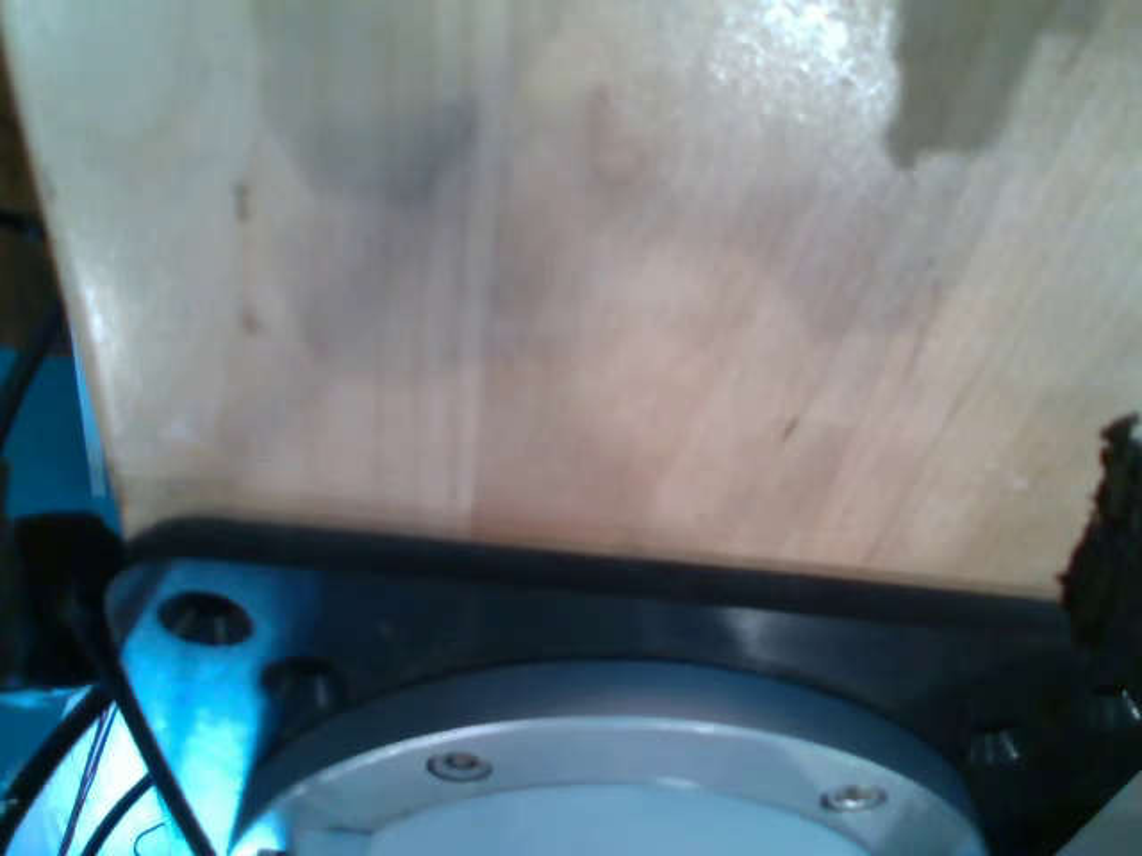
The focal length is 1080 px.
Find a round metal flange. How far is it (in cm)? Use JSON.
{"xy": [609, 767], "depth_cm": 14.3}
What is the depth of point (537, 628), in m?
0.137
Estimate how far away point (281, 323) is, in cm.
11.1
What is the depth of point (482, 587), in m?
0.132
